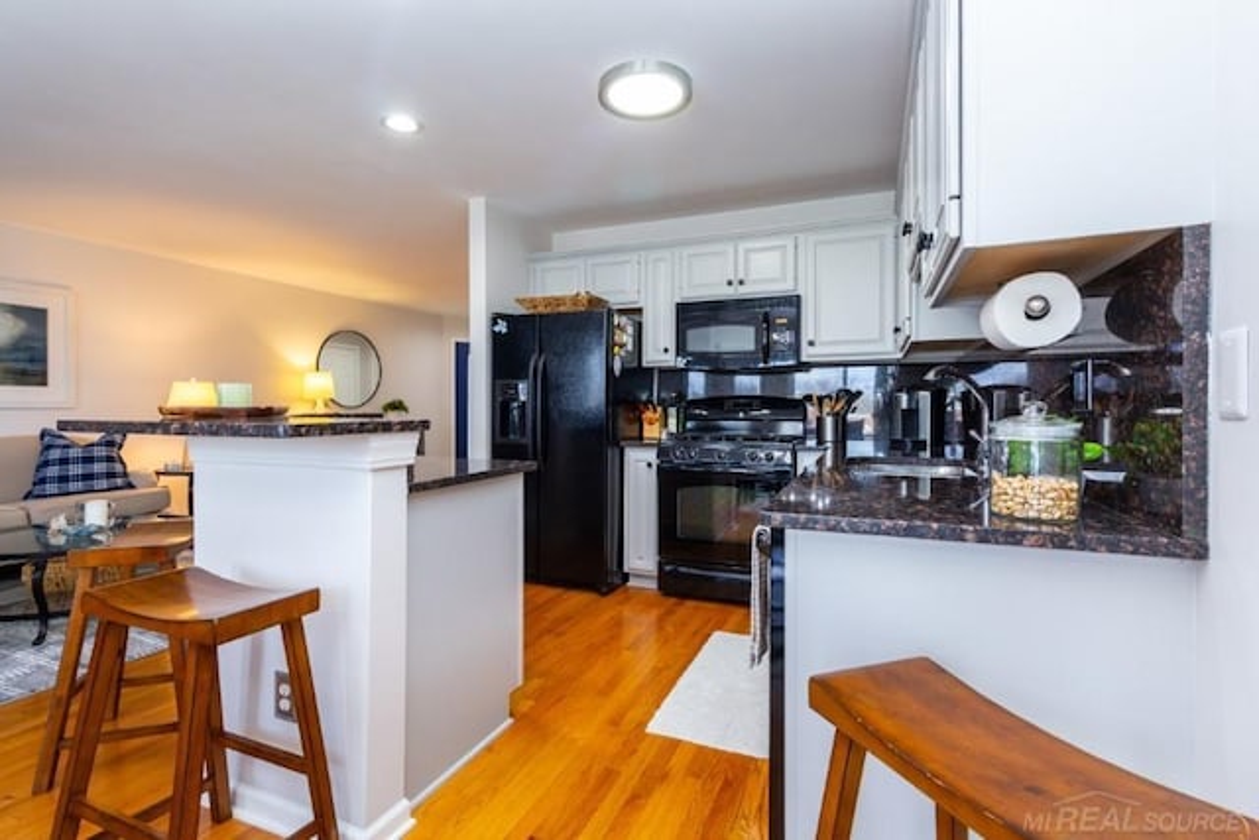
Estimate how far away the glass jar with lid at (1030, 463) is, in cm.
111.1
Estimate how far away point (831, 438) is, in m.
3.260
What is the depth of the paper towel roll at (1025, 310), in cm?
119.9
